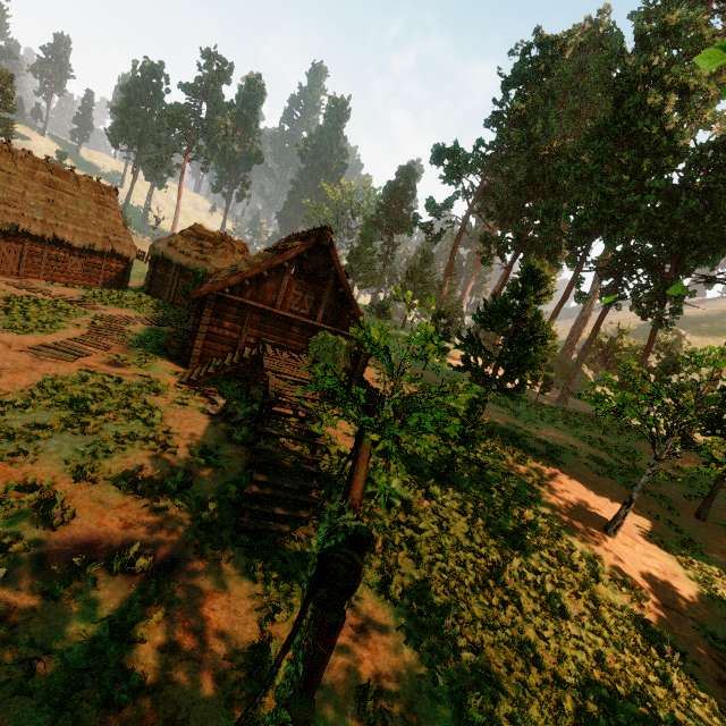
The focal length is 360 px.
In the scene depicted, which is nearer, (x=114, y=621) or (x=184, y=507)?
(x=114, y=621)

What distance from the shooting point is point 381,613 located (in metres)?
6.87

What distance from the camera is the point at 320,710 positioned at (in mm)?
5125

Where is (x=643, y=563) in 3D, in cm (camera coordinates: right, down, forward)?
(958, 683, 1238)

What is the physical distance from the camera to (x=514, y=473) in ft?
48.9

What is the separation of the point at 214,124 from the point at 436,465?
78.5 metres

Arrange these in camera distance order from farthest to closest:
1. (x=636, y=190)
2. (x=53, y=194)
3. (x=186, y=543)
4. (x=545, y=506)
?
1. (x=636, y=190)
2. (x=53, y=194)
3. (x=545, y=506)
4. (x=186, y=543)

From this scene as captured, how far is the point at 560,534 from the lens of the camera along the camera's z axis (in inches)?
479

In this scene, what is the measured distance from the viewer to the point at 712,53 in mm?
2576

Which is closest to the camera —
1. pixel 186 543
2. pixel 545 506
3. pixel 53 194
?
pixel 186 543

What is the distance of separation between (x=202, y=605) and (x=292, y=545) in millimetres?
2099

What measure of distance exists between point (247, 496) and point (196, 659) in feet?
10.3

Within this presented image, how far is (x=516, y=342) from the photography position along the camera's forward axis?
17016 mm

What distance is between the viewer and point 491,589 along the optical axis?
8.47m

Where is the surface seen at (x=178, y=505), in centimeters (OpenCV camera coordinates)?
(-405, 313, 798)

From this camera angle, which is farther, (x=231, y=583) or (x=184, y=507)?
(x=184, y=507)

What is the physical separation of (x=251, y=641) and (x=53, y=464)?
19.0ft

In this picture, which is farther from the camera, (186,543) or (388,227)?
(388,227)

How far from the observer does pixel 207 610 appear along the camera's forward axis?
6.08 meters

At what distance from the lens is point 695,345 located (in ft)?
183

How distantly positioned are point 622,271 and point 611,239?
3.80 meters

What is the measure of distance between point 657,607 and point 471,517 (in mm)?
5726

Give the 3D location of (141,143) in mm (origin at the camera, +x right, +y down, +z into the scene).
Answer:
(-41391, -40968, 67750)
